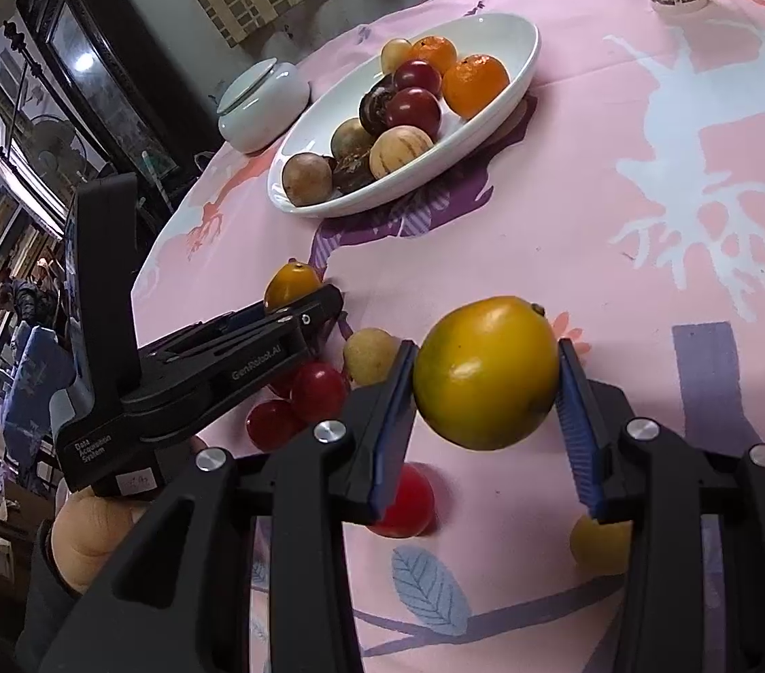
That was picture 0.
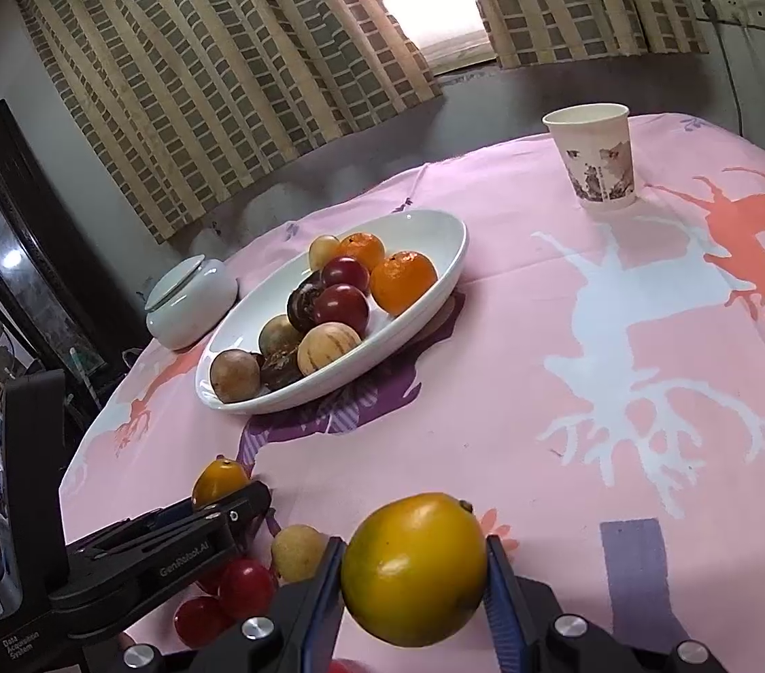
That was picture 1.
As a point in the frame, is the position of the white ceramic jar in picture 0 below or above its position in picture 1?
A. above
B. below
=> A.
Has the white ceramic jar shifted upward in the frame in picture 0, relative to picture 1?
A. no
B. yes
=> B.
